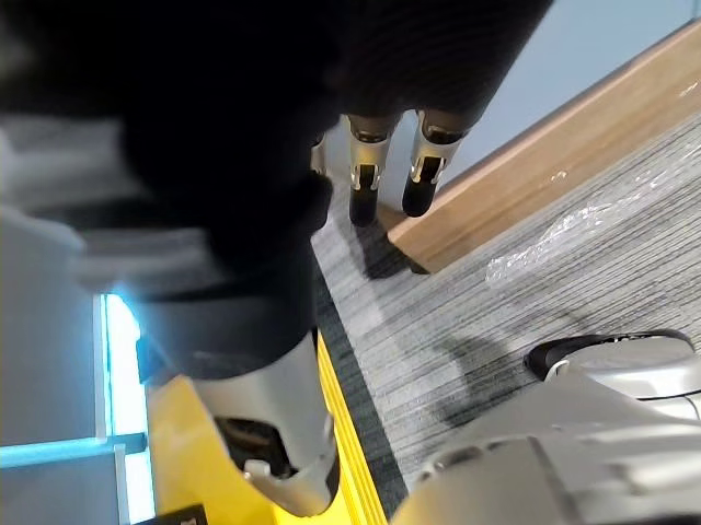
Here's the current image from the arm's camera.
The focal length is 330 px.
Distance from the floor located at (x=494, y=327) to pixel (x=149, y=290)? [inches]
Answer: Around 24.2 inches.
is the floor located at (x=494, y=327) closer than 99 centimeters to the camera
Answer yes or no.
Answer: Yes
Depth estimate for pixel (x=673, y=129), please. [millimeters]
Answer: 496 millimeters or so.
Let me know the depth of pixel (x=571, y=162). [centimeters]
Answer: Looks like 46.6 centimeters.
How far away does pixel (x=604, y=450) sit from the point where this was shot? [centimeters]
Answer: I'd say 10.7 centimeters.
